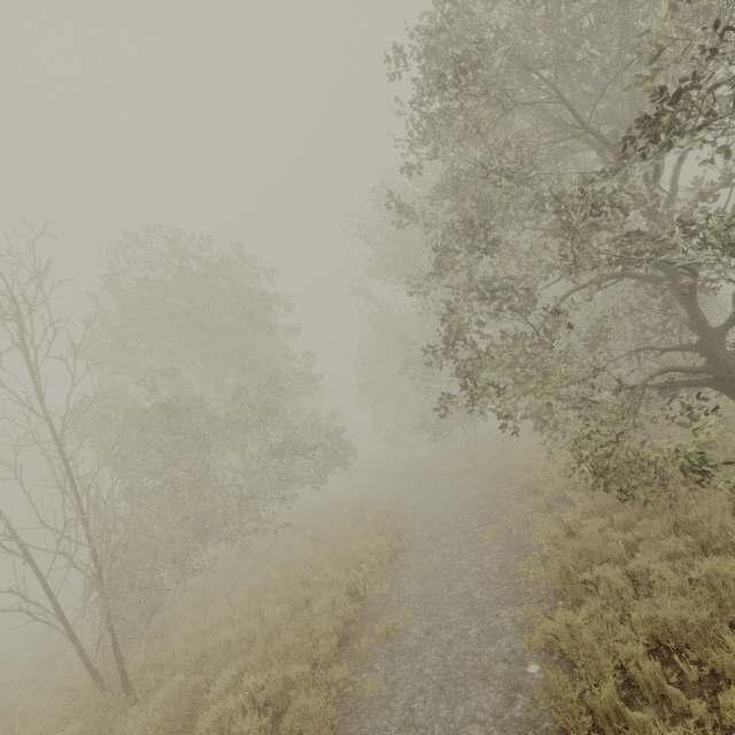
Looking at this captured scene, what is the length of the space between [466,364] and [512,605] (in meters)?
4.46

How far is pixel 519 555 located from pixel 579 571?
6.19ft

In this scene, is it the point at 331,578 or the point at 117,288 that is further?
the point at 117,288

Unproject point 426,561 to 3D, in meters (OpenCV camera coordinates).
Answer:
(1.50, 4.90, 9.30)

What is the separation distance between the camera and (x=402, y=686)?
5.37 meters

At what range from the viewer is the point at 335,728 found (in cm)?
480

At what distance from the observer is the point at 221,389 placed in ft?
56.7

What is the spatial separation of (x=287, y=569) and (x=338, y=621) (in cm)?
330

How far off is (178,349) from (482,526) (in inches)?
539

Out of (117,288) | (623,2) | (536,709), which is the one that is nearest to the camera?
(536,709)

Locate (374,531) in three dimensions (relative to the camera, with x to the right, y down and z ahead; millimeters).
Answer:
(238, 5219, 11719)

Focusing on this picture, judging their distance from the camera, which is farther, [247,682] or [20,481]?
[20,481]

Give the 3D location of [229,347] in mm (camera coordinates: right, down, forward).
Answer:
(-6955, -1010, 18469)

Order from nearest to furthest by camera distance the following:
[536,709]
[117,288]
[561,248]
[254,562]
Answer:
[536,709] < [561,248] < [254,562] < [117,288]

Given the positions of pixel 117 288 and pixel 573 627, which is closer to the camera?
pixel 573 627

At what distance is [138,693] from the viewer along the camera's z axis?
293 inches

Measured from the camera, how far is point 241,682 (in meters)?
6.76

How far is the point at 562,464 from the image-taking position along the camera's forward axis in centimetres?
1203

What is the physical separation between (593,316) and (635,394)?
305cm

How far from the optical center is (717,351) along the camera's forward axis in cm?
730

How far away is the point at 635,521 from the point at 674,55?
7.06 meters

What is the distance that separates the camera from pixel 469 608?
6.68 meters

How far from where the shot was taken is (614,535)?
6609 mm
